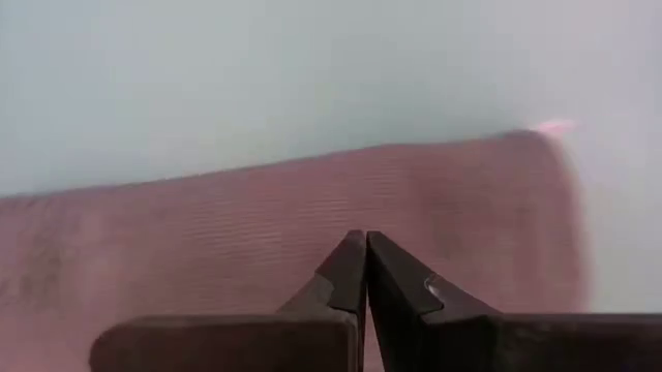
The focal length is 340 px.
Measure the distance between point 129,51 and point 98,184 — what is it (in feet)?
0.24

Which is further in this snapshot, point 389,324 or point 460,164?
point 460,164

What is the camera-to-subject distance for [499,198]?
0.579 ft

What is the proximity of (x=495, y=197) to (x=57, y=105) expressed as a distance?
0.24 meters

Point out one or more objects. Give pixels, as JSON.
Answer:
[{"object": "towel roll", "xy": [358, 223]}]

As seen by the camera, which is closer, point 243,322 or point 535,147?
point 243,322

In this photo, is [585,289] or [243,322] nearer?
[243,322]

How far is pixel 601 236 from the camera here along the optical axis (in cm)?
18.3

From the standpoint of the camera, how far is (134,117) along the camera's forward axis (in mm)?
181

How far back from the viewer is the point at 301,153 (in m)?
0.19

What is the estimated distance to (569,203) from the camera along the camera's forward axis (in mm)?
185

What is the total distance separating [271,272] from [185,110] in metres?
0.10

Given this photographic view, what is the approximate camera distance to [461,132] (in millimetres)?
199

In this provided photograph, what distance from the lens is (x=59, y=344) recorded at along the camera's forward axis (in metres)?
0.16

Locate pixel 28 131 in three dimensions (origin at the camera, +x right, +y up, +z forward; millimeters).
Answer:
(-161, 31, 175)

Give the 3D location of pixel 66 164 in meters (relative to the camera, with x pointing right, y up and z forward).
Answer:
(-0.142, 0.013, 0.177)

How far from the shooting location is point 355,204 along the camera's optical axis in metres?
0.17

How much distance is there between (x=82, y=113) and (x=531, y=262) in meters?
0.25
